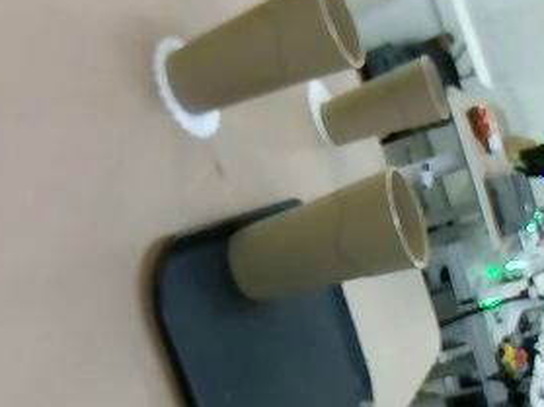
Looking at a transparency of this image from the side where it reads correctly, is the cup to the left or right?

right

If this photo were flipped top-to-bottom, on which side of centre would the cup be: left or right?

right

